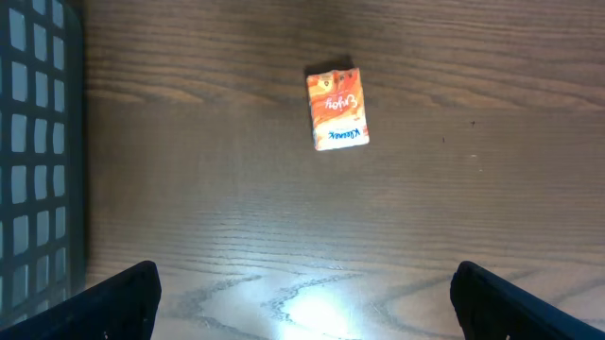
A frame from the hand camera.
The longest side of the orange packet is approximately 75 millimetres.
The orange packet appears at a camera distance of 295 millimetres.
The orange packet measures 50 millimetres across.
